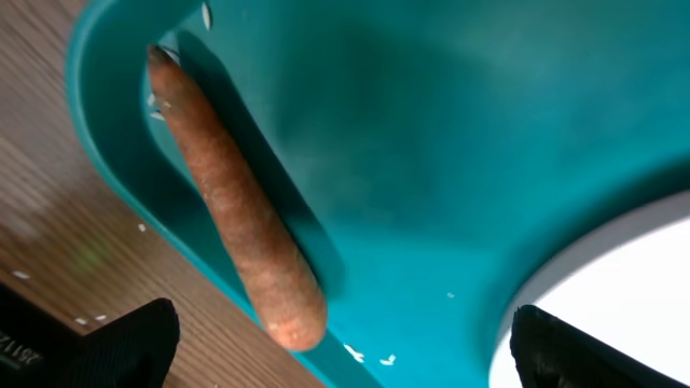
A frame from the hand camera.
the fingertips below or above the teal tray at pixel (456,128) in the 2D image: below
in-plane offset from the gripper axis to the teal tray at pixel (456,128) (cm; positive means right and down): [3.8, -4.0]
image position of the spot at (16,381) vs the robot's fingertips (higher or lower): lower
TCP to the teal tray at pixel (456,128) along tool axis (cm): 4.7
